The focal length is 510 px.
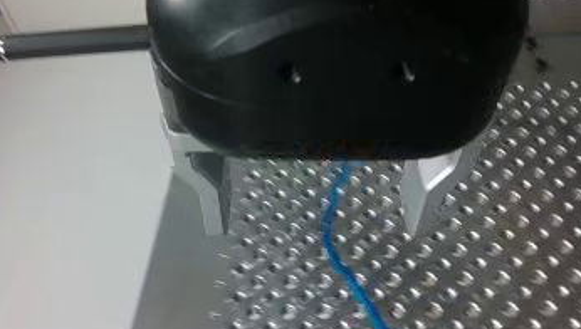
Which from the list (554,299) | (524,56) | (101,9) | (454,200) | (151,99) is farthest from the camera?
(101,9)

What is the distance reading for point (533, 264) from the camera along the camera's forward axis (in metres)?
0.296

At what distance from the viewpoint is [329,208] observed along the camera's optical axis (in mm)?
337

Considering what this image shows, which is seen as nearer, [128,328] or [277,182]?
[128,328]

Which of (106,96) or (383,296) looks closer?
(383,296)

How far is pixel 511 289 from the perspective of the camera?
28.6 centimetres

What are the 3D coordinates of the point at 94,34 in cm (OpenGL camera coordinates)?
(-22.2, 14.7, -58.4)

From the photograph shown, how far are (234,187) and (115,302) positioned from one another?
0.362 feet

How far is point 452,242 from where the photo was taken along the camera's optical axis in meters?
0.311

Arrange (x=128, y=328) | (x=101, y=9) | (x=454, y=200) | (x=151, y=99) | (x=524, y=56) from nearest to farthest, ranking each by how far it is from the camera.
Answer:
(x=128, y=328) < (x=454, y=200) < (x=524, y=56) < (x=151, y=99) < (x=101, y=9)

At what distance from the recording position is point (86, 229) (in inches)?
14.64

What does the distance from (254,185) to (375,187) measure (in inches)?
3.32

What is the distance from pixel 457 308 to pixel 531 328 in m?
0.038

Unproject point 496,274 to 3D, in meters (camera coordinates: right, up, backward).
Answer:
(0.118, -0.063, -0.294)

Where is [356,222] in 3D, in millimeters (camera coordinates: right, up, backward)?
(43, -38, -330)

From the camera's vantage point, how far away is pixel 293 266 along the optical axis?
1.018 ft

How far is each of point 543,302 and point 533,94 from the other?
18.4cm

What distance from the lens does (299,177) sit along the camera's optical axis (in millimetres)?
363

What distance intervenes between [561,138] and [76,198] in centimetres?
36.0

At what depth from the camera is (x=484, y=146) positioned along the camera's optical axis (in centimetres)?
36.6

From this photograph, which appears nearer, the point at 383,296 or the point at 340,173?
the point at 383,296

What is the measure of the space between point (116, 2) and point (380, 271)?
173.4cm

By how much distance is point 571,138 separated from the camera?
36.5 cm
